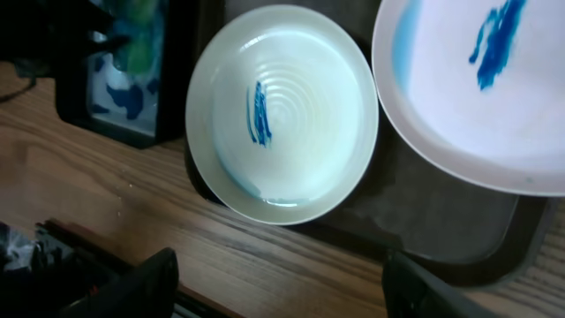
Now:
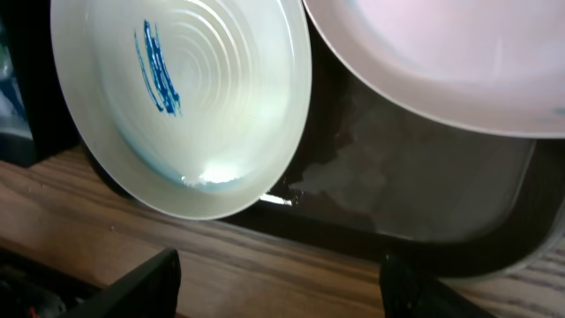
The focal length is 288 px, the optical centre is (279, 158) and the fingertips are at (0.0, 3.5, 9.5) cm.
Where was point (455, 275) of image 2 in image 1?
[456, 284]
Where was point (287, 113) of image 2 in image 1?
[350, 159]
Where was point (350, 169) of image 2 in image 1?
[390, 202]
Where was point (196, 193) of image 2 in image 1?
[268, 204]
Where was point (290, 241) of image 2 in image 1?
[339, 249]
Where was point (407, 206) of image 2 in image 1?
[428, 233]
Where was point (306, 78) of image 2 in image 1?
[370, 137]
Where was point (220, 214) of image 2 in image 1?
[286, 222]
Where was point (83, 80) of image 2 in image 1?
[200, 114]
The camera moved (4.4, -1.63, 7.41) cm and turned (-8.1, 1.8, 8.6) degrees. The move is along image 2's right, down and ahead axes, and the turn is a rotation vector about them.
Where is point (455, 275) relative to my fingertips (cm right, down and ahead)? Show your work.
Same point in image 1: (456, 284)
Lens distortion: small
Corrected for the turn = (456, 284) rotated by (8.1, -1.8, -8.6) degrees = (449, 211)
Disparity in y = 211 - 275 = -64 px
Pixels from centre = 211 - 158 = 53 px
Depth = (focal length * move down - pixels from centre * move ahead) / disparity = (288 * (-1.63) - 53 * 7.41) / (-64) = (-469.44 - 392.73) / (-64) = -862.17 / (-64) = 13.5 cm
Right of the camera = (x - centre x) * depth / focal length = (455 - 279) * 13.5 / 288 = 8.2 cm
Down from the camera = (y - centre y) * depth / focal length = (275 - 158) * 13.5 / 288 = 5.5 cm
From the fingertips = (right, down, depth) - fingertips = (8.2, 5.5, 13.5) - (0.0, 3.5, 9.5) = (8.2, 2.0, 4.0) cm
Would the fingertips close on that exact spot? no
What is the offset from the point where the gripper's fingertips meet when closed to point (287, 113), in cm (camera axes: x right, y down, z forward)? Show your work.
Same point in image 1: (350, 159)
Lens distortion: small
Corrected for the turn = (350, 159) rotated by (8.1, -1.8, -8.6) degrees = (338, 108)
Disparity in x = 338 - 287 = 51 px
Pixels from centre = 338 - 279 = 59 px
Depth = (focal length * move right - pixels from centre * move ahead) / disparity = (288 * 4.4 - 59 * 7.41) / 51 = (1267.2 - 437.19) / 51 = 830.01 / 51 = 16.3 cm
Right of the camera = (x - centre x) * depth / focal length = (287 - 279) * 16.3 / 288 = 0.5 cm
Down from the camera = (y - centre y) * depth / focal length = (113 - 158) * 16.3 / 288 = -2.5 cm
From the fingertips = (right, down, depth) - fingertips = (0.5, -2.5, 16.3) - (0.0, 3.5, 9.5) = (0.5, -6.0, 6.8) cm
Would the fingertips close on that exact spot? no
